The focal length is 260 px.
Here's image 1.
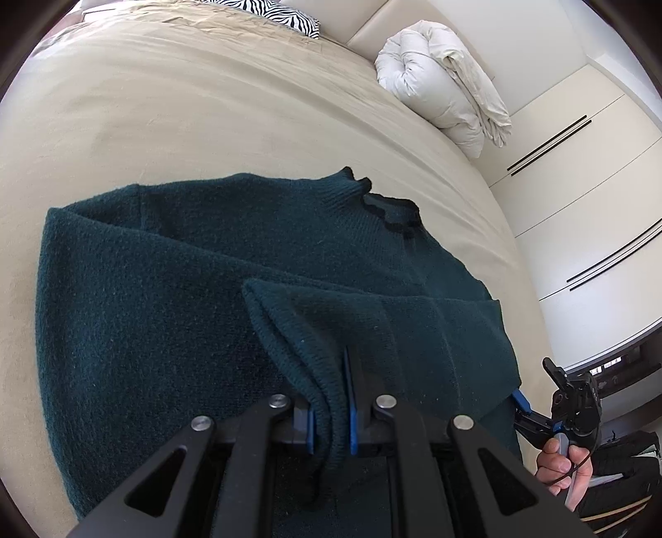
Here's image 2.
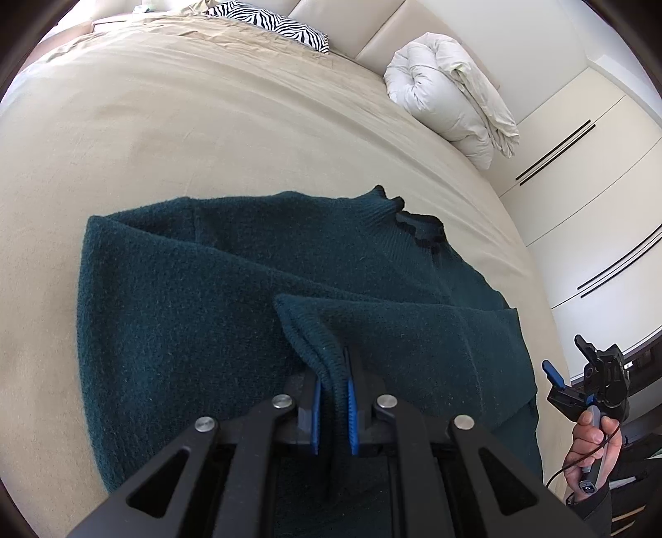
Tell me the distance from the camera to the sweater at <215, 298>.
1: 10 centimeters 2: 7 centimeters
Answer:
1
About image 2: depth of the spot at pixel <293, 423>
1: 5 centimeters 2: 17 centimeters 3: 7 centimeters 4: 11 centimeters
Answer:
3
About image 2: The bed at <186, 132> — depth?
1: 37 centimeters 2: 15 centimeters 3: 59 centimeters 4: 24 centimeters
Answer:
2
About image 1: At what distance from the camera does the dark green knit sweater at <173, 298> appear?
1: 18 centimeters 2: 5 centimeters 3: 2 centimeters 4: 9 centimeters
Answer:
4
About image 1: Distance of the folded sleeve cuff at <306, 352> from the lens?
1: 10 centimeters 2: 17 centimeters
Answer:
1
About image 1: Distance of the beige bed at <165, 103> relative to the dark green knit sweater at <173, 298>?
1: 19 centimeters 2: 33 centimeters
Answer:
1
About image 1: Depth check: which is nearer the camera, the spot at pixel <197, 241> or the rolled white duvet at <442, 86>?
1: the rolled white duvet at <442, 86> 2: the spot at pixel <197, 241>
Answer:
2
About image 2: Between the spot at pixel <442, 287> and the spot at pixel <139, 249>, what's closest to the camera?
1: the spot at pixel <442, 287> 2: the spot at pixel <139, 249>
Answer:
2
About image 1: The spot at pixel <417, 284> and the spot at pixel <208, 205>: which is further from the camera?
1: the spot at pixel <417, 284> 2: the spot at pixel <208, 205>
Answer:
1
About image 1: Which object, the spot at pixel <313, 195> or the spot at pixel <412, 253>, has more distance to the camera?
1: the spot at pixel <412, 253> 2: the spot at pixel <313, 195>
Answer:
1
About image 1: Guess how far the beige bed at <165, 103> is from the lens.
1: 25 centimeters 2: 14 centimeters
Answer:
2
